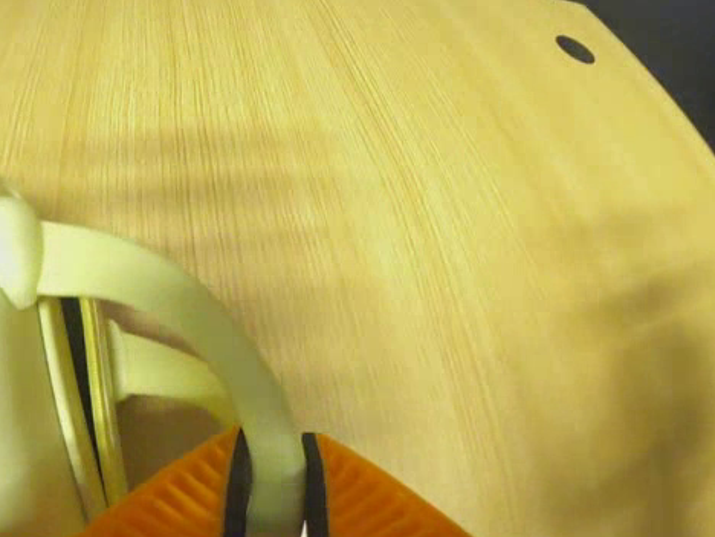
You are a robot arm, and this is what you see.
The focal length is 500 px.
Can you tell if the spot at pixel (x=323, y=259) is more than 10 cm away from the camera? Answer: Yes
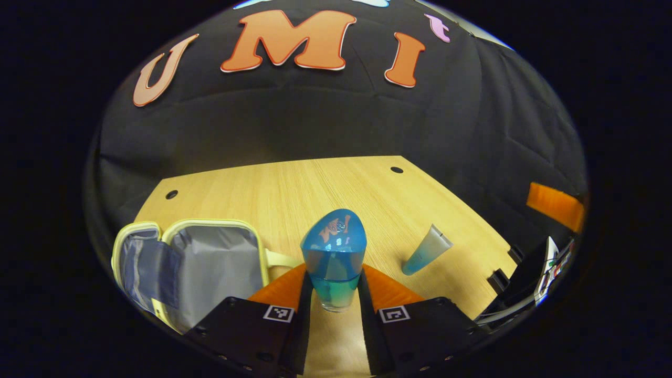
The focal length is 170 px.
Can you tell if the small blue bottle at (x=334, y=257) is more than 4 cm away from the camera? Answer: Yes
